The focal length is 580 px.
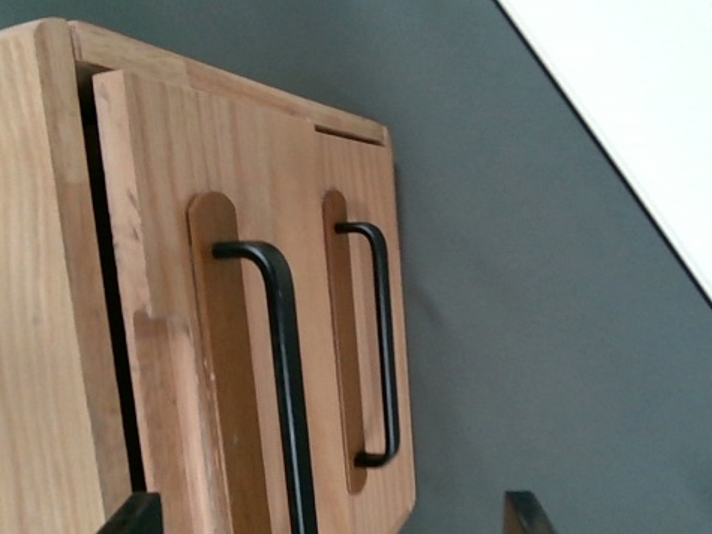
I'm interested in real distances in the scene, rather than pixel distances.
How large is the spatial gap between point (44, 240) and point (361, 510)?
29.0cm

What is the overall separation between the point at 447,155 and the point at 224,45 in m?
0.241

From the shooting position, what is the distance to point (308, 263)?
332 millimetres

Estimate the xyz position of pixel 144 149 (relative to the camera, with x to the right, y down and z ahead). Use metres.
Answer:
(-0.077, -0.043, 0.214)

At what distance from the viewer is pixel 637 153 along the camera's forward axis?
0.422m

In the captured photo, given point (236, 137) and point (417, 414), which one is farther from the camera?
point (417, 414)

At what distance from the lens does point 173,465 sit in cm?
22.6

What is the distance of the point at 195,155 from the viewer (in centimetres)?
24.1

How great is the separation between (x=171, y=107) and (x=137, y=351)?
95 mm

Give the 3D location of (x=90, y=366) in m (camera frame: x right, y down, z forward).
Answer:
(-0.094, 0.035, 0.203)

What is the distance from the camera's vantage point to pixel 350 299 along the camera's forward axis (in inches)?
15.40

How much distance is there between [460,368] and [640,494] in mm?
174

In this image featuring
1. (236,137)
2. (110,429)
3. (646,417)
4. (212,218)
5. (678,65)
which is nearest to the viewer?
(110,429)

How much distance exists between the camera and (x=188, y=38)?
0.569 m

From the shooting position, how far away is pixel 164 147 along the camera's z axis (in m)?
0.223

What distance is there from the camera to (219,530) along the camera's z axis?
236 millimetres

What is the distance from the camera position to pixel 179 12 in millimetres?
570

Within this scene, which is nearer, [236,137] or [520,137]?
[236,137]

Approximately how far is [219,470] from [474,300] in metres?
0.299

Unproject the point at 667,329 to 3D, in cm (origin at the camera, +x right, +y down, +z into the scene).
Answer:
(23.5, 4.7, 42.7)

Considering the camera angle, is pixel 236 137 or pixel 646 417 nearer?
pixel 236 137

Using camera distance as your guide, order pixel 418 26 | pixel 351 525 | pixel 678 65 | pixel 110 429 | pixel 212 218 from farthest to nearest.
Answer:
pixel 418 26 > pixel 678 65 > pixel 351 525 > pixel 212 218 > pixel 110 429

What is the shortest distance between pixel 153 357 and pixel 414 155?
327 mm
